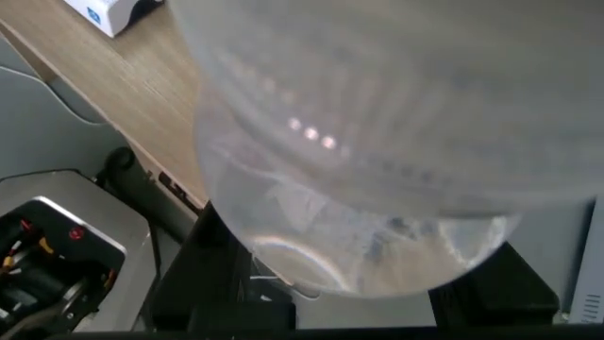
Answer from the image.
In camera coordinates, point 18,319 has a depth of 70 cm.
